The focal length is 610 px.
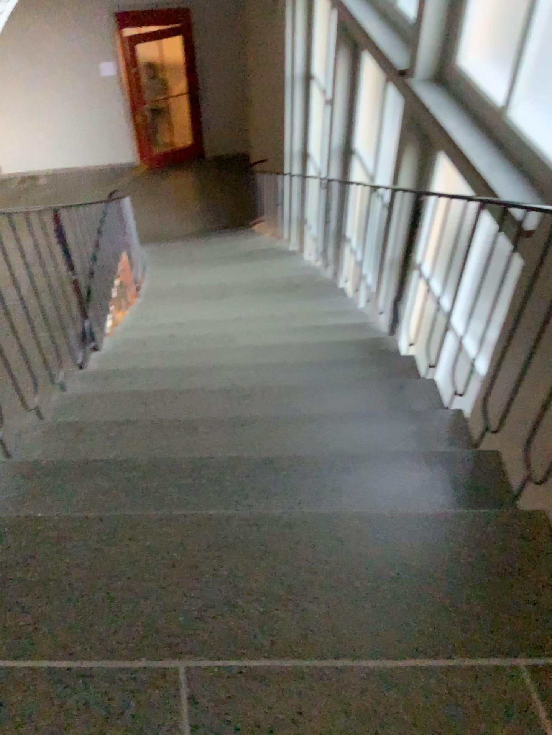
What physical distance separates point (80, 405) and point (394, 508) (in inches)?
54.0

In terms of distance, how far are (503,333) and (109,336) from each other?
7.35 ft

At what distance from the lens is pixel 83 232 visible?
3295 millimetres

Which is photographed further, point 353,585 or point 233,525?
point 233,525

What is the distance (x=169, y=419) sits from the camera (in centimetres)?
232

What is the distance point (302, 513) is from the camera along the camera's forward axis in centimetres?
161

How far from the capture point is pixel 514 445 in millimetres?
2547

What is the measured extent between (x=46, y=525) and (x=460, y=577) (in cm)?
104

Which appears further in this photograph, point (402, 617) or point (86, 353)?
point (86, 353)

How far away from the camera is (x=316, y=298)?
4430 mm

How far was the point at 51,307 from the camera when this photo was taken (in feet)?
9.64

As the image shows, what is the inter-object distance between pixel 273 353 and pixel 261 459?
1249mm

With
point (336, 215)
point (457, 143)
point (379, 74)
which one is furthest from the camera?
point (336, 215)

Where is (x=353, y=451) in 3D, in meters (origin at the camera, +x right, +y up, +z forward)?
(0.26, -0.30, 2.03)

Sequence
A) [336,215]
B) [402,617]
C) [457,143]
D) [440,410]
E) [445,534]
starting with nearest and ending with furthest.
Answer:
[402,617]
[445,534]
[440,410]
[457,143]
[336,215]

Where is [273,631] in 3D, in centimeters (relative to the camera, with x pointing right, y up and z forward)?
(0, -61, 138)

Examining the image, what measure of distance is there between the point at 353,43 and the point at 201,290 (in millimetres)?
2076

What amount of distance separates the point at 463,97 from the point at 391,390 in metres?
1.72

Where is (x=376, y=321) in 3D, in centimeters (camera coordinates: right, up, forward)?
(61, 23, 366)

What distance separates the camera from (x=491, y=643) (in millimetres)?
1360

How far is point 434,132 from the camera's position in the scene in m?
3.27

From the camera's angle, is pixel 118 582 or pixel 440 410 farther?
pixel 440 410

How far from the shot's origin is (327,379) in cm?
275
